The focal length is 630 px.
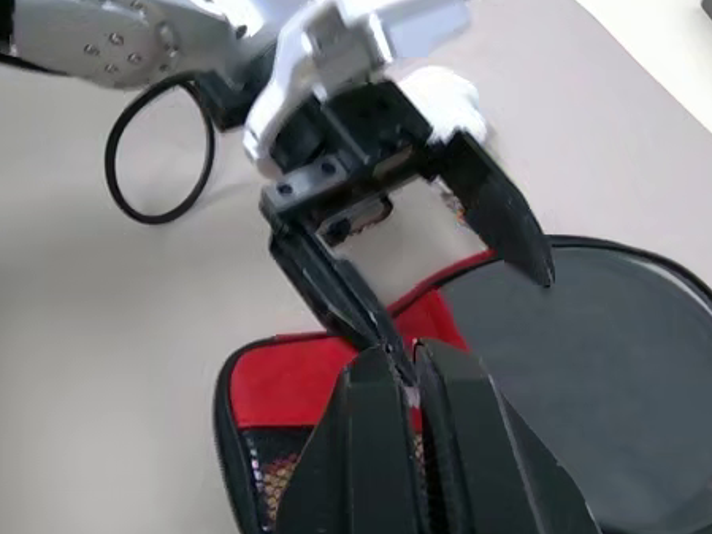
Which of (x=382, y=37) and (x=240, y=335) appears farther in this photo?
(x=240, y=335)

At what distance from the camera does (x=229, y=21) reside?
0.810 ft

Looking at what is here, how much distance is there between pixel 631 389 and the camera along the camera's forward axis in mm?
315

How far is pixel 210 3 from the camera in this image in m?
0.243

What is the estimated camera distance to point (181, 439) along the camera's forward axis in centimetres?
27.8

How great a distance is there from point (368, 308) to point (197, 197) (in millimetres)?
166

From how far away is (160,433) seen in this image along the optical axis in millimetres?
279

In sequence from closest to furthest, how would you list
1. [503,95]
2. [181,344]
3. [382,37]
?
[382,37] < [181,344] < [503,95]

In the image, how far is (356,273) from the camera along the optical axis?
0.769ft

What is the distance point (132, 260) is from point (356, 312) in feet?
0.513

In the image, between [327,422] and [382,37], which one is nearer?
[327,422]

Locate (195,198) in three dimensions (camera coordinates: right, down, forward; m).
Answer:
(-0.090, -0.038, 0.354)

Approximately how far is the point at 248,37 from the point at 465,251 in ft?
0.563

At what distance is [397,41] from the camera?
0.200 metres

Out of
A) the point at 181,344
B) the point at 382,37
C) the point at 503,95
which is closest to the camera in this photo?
the point at 382,37

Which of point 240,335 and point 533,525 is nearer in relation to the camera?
point 533,525

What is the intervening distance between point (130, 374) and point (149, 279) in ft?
0.177

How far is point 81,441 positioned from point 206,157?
6.94 inches

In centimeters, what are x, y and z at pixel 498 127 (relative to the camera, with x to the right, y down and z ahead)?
(9.7, -9.4, 43.3)

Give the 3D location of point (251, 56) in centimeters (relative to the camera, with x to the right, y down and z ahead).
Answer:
(-4.2, -8.5, 25.7)

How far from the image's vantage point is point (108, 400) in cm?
28.5

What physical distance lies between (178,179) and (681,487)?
1.002ft

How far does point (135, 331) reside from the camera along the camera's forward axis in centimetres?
30.6
